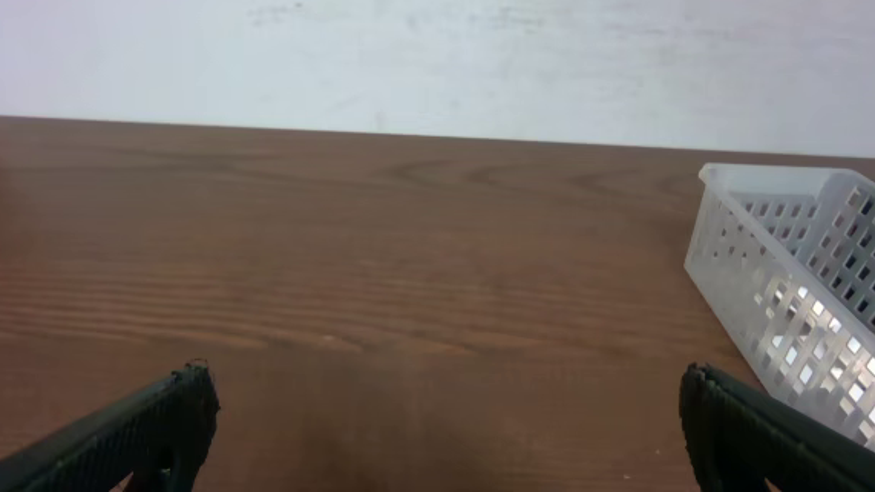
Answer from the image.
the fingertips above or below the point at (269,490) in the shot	above
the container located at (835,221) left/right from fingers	30.7 centimetres right
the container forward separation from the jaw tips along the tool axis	27.4 centimetres
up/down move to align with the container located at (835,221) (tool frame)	10.0 centimetres down
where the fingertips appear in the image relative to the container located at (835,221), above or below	below
